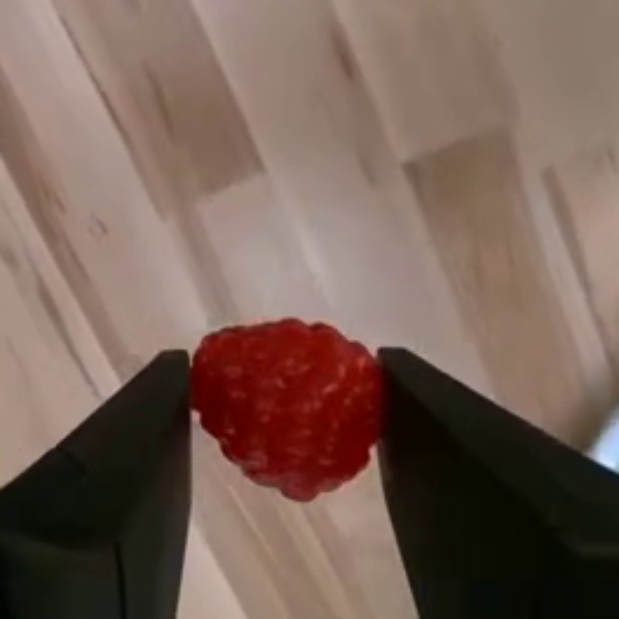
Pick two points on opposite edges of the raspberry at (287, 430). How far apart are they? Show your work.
Actual size ≈ 2.4 cm
Edge pixels: (287, 320), (287, 498)
Size in the image = 498 - 320 = 178 px
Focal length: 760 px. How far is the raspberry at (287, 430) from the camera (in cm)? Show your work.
Distance = focal length · actual size / size in the image = 760 · 2.4 / 178 = 10.2 cm
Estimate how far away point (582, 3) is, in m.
0.245
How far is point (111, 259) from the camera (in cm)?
28.0
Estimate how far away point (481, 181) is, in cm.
26.4
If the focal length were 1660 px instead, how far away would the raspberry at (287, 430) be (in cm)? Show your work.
Distance = focal length · actual size / size in the image = 1660 · 2.4 / 178 = 22.4 cm
